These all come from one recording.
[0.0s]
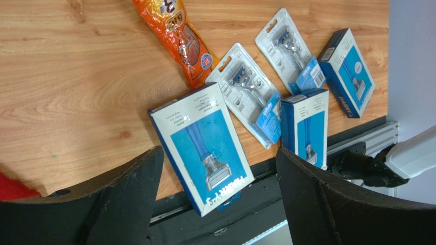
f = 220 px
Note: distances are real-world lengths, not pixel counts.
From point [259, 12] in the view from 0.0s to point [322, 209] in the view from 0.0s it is 40.9 cm.
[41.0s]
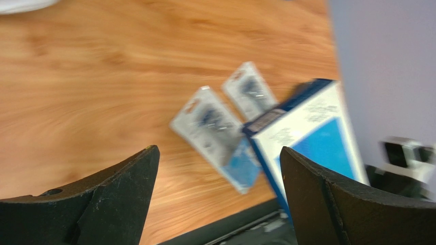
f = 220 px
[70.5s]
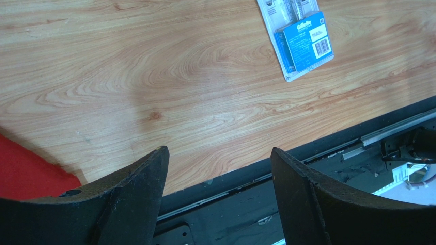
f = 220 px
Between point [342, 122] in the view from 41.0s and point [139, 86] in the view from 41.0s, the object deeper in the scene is point [139, 86] in the view from 41.0s.
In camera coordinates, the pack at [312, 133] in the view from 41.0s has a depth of 25.9 cm.
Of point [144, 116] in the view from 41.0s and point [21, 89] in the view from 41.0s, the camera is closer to point [21, 89] in the view from 41.0s.
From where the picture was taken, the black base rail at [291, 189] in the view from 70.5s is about 10.5 cm away.
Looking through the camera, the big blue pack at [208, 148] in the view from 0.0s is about 35.3 cm away.
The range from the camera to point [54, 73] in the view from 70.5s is 25.7 cm.
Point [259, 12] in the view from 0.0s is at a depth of 41.0 cm.
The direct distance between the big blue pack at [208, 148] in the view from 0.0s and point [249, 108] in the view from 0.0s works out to 11.9 cm.
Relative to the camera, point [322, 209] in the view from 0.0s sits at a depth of 8.1 cm.
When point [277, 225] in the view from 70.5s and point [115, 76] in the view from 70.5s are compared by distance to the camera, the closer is point [115, 76] in the view from 70.5s.
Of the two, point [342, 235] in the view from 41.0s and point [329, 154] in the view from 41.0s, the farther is point [329, 154] in the view from 41.0s.
